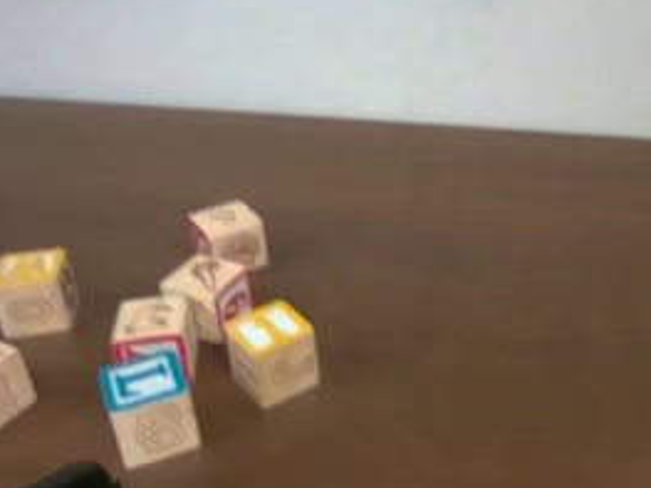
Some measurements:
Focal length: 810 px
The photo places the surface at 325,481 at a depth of 334 millimetres.
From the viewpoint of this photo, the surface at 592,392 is 359 millimetres away.
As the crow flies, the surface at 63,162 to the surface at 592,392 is 424 millimetres.
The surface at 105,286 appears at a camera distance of 476 millimetres.
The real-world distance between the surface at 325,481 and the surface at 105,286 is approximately 198 millimetres.
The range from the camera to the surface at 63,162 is 624 millimetres.
